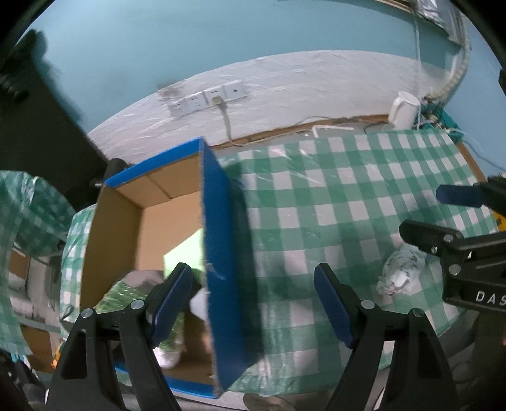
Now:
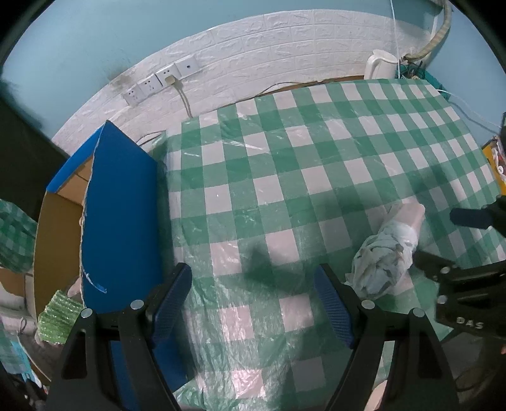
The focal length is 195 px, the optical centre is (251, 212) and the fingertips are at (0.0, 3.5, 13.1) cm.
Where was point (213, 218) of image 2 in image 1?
[286, 232]
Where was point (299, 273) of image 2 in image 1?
[345, 276]
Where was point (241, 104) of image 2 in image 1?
[303, 143]
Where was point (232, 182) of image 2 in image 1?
[299, 206]
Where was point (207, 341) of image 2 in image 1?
[278, 327]
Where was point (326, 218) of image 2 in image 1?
[365, 239]
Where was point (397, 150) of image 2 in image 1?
[415, 191]
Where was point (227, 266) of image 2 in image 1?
[297, 268]
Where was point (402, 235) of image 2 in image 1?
[416, 250]
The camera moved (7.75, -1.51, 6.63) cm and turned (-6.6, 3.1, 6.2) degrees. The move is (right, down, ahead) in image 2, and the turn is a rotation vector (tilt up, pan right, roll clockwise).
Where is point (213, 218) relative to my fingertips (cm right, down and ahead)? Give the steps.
Same point in image 1: (286, 232)
Lens distortion: small
Without the rotation = (286, 232) rotated by (6.6, -3.1, -6.2) degrees = (276, 206)
Parallax in x = 276 - 213 = 63 px
Pixels from centre = 276 - 251 = 25 px
Depth = (focal length · move right - pixels from centre · move ahead) / parallax = (195 · 7.75 - 25 · 6.63) / 63 = (1511.25 - 165.75) / 63 = 1345.5 / 63 = 21.4 cm
Right of the camera ≈ -4.3 cm
Down from the camera ≈ 0.7 cm
From the fingertips = (right, down, depth) - fingertips = (-4.3, 0.7, 21.4) - (0.0, 3.5, 13.1) = (-4.3, -2.8, 8.3) cm
Would the fingertips close on that exact spot? no
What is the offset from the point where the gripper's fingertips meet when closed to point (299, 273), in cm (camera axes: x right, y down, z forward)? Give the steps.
Same point in image 1: (345, 276)
Lens distortion: too large to triangulate
Estimated depth ≈ 18.3 cm
Right of the camera ≈ 4.7 cm
Down from the camera ≈ 6.1 cm
From the fingertips = (right, down, depth) - fingertips = (4.7, 6.1, 18.3) - (0.0, 3.5, 13.1) = (4.7, 2.6, 5.2) cm
Would the fingertips close on that exact spot? no
